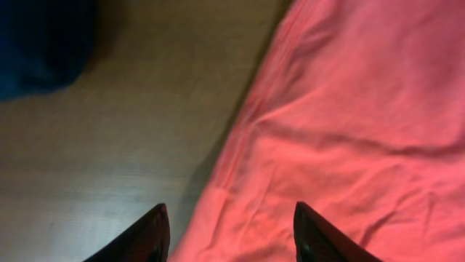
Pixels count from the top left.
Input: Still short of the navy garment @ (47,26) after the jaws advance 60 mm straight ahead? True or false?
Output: true
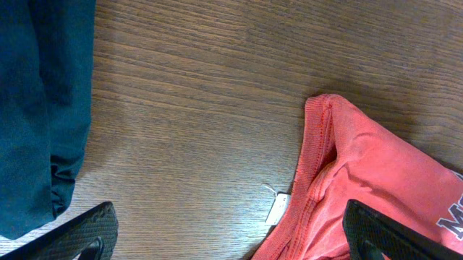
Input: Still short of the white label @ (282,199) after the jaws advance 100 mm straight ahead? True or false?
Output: false
